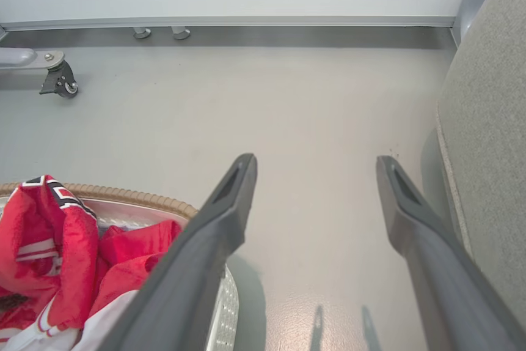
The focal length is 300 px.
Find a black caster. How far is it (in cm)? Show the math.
Location: (58, 85)
Edges: (58, 95), (64, 60)
Size in pixels = √((64 − 58)² + (95 − 60)²) = 36 px
Physical size ≈ 6.4 cm
Distance = focal length × physical size ÷ size in pixels = 300 × 6.4 ÷ 36 = 53.3 cm
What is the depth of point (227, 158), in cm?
46.3
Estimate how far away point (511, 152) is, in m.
0.19
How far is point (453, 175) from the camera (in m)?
0.29
